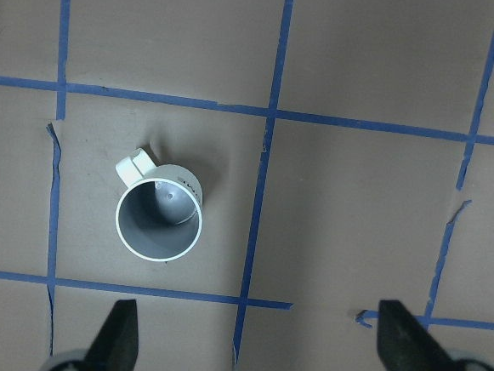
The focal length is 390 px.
side-to-side offset of the cup at (x=160, y=222) from fingertips
1) 9.2 cm to the right
2) 9.2 cm to the left
2
Does the handle at (x=134, y=165) sit on the left-hand side of the gripper in this picture?
1) No
2) Yes
2
How far in front of the end effector tip, along its axis, is the cup at (x=160, y=222)?
1) 103.3 cm
2) 56.5 cm
3) 30.9 cm
3
How deep is the handle at (x=134, y=165) relative to the fingertips, in the gripper's pointing direction?
1) 27.3 cm
2) 46.5 cm
1
